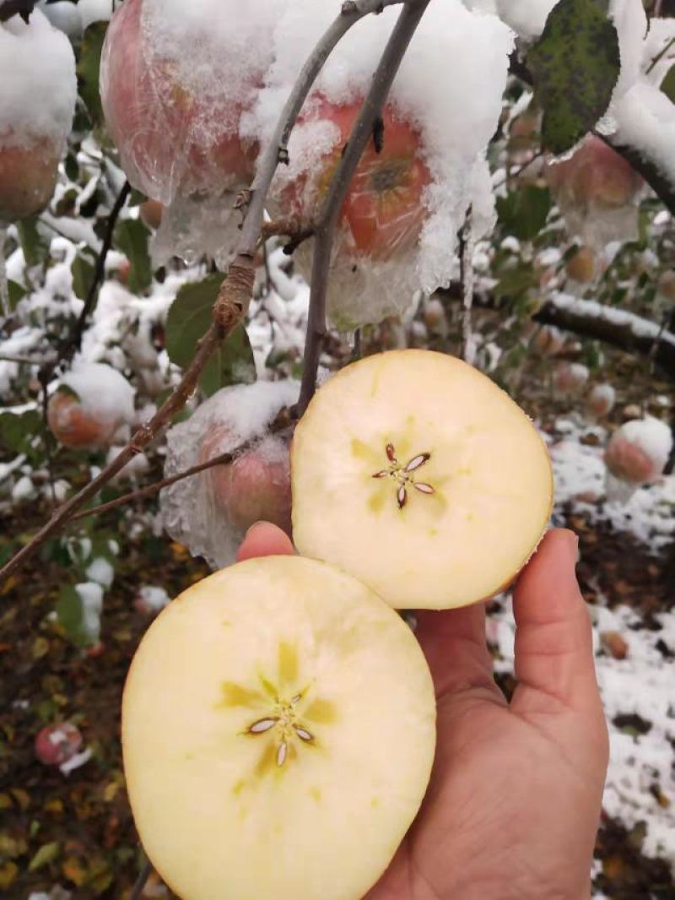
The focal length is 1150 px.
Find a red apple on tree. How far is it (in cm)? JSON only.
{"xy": [371, 186], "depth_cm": 50.5}
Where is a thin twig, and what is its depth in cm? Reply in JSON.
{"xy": [187, 473], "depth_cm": 47.2}
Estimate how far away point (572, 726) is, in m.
0.523
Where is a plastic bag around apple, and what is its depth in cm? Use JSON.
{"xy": [234, 483], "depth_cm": 55.3}
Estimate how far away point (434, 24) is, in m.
0.510
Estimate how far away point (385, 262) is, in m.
0.535
